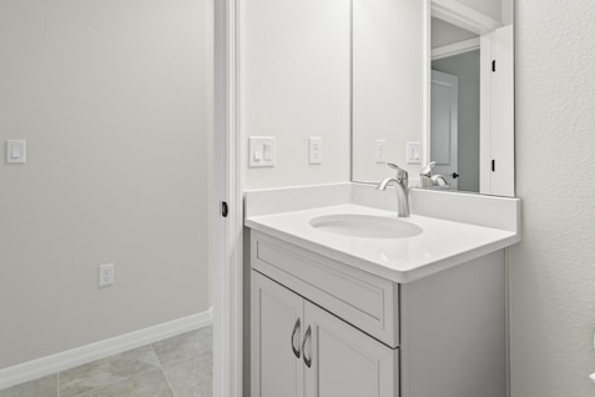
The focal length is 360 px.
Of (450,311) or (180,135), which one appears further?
(180,135)

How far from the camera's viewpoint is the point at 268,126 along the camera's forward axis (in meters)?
1.37

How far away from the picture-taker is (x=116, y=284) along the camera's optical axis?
6.88 feet

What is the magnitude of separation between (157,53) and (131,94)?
0.30 meters

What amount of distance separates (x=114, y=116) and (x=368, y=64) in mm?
1416

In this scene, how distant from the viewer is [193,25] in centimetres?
220

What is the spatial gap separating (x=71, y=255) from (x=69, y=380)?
0.61m

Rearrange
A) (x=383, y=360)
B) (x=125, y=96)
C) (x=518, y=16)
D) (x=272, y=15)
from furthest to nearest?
1. (x=125, y=96)
2. (x=272, y=15)
3. (x=518, y=16)
4. (x=383, y=360)

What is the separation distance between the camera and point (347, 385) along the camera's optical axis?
0.94 meters

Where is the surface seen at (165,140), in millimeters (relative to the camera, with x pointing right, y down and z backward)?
(-798, -356, -2175)

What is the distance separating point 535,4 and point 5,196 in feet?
7.51

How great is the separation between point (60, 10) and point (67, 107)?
0.49 m

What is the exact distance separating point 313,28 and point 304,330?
46.0 inches

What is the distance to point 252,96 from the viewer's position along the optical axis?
1.33 metres

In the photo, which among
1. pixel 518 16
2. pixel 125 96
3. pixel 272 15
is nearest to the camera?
pixel 518 16

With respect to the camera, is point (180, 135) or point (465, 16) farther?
point (180, 135)

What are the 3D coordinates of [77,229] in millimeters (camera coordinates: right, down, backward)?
(-1170, 157, -1956)

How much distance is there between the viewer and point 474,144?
121cm

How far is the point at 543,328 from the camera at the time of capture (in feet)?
3.44

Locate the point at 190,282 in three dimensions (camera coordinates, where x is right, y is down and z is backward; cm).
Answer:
(-68, 53, -235)

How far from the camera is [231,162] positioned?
129 centimetres

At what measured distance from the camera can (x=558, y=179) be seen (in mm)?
982

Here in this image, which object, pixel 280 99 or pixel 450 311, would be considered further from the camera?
pixel 280 99
